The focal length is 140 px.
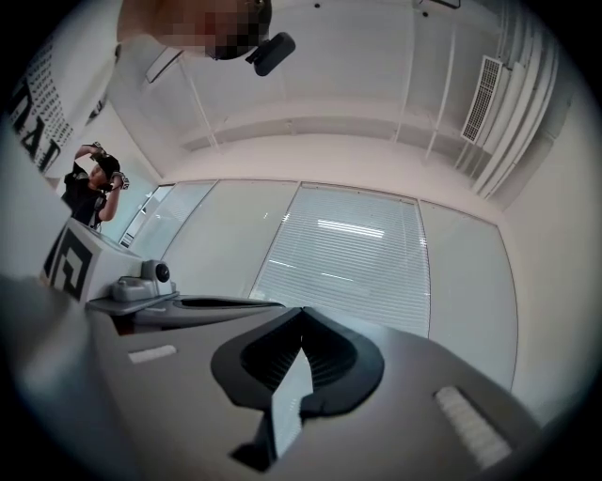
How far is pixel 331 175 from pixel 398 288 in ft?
3.876

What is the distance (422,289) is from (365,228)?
1.932ft

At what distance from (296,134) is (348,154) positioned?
3.373 feet

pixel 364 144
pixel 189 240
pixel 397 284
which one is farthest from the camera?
pixel 364 144

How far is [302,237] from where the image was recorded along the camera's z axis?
1.032m

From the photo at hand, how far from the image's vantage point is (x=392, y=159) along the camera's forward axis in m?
1.460

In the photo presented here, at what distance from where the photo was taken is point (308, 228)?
3.493ft

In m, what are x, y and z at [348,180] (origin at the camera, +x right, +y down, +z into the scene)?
(0.454, -0.572, 1.302)

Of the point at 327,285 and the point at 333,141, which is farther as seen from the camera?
the point at 333,141

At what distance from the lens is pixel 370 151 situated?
1568mm

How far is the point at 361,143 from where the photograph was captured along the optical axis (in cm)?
170.0

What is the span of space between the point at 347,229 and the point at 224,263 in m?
0.969

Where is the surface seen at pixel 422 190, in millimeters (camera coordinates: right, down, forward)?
(1234, -499, 1152)

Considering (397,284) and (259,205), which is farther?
(259,205)

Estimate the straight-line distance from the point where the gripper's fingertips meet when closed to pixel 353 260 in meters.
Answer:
0.869

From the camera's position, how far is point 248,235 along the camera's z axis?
1097 millimetres

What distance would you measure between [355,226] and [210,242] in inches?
47.80

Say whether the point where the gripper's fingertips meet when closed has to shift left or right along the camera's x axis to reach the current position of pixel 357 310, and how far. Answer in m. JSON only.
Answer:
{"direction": "right", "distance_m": 0.327}

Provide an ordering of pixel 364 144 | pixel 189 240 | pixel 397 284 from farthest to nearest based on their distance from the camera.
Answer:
pixel 364 144 > pixel 189 240 > pixel 397 284

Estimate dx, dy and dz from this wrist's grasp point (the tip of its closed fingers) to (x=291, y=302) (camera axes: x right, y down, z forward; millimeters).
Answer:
(-60, 330, 693)

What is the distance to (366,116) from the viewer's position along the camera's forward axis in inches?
57.77

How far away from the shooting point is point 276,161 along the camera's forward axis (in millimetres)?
1624

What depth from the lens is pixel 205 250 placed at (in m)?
1.080

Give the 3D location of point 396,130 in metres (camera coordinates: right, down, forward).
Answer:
(1.307, -1.514, 1.460)

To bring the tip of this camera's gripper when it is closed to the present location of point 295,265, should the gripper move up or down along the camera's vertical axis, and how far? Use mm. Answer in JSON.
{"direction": "down", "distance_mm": 124}

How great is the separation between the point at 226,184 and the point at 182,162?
6.771ft

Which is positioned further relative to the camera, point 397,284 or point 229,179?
point 229,179
